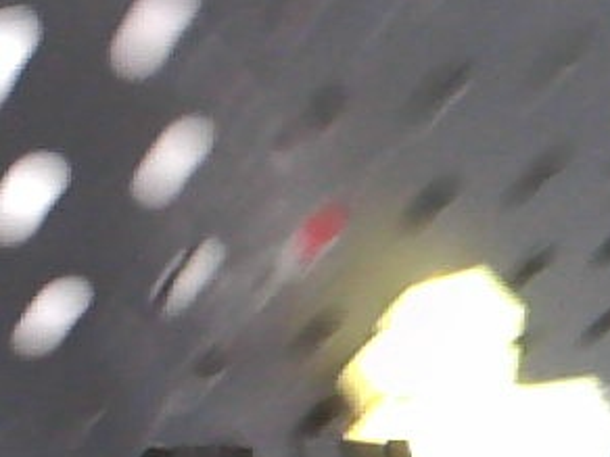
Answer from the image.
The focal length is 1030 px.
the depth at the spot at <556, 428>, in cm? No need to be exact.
Approx. 17 cm
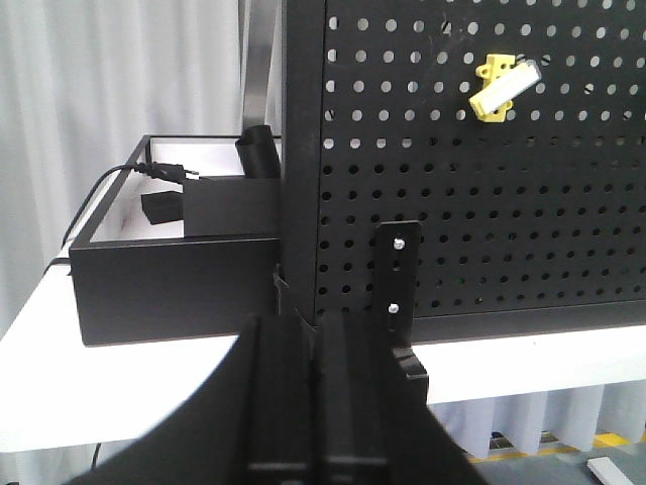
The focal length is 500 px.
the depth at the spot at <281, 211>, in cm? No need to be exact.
Approx. 30 cm
